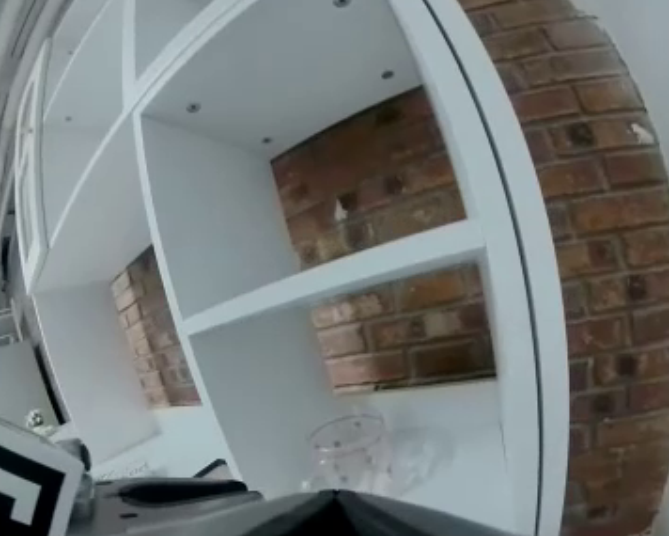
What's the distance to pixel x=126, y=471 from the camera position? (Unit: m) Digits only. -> 0.40
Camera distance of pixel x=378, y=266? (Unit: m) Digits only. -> 0.17
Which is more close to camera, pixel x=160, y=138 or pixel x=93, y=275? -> pixel x=160, y=138
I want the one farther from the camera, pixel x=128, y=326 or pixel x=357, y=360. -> pixel x=128, y=326
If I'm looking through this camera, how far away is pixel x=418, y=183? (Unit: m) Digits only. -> 0.46
